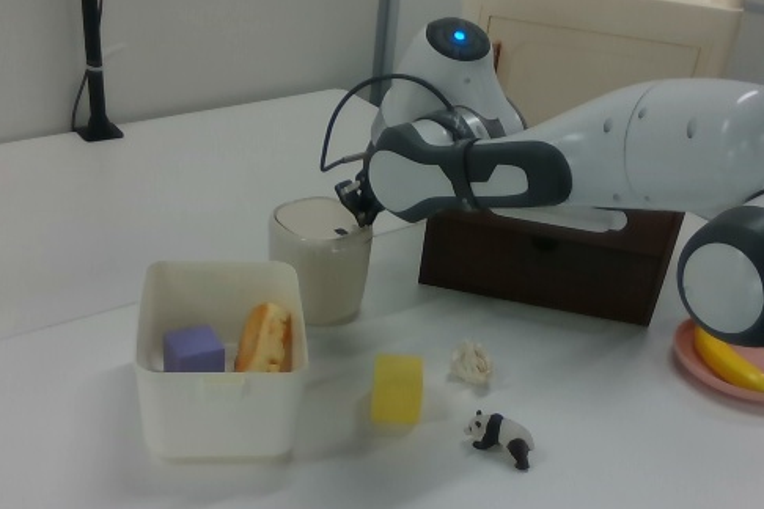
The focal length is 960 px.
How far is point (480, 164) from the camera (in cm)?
87.7
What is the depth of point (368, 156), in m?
1.157
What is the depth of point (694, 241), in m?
0.705
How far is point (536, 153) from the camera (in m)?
0.831
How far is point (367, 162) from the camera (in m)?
1.164
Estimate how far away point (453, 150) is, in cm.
89.9
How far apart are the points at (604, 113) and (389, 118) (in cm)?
32.3
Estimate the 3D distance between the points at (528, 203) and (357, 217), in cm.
44.5
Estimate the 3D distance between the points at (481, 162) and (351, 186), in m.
0.341
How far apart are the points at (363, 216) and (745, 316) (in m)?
0.671
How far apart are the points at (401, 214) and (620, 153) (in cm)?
26.1
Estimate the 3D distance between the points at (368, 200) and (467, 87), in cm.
27.8
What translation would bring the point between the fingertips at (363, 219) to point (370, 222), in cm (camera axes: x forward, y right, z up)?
-0.6, 0.8, -0.5
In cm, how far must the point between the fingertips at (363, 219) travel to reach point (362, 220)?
1.9
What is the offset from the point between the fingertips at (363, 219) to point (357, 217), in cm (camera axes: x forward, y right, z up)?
-2.4, -0.8, -0.1
